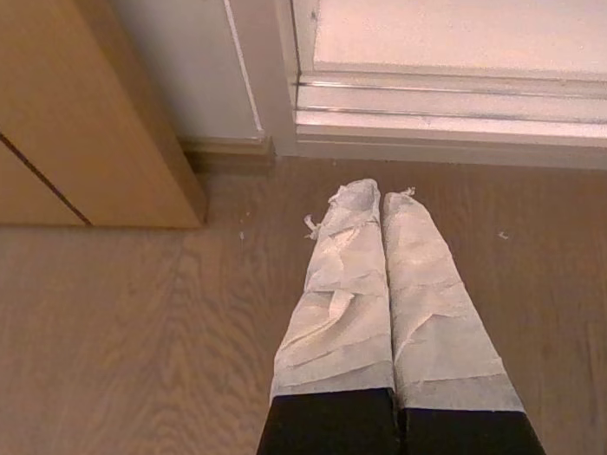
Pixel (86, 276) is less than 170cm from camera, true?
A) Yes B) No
A

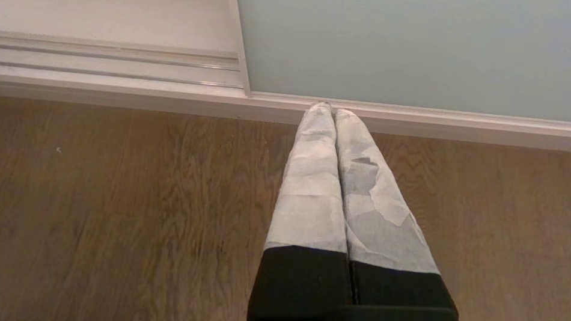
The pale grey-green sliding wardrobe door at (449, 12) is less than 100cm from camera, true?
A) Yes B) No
A

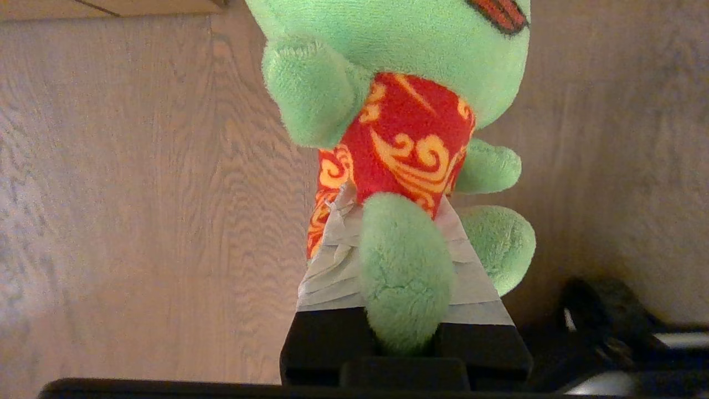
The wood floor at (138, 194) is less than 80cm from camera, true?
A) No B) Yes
B

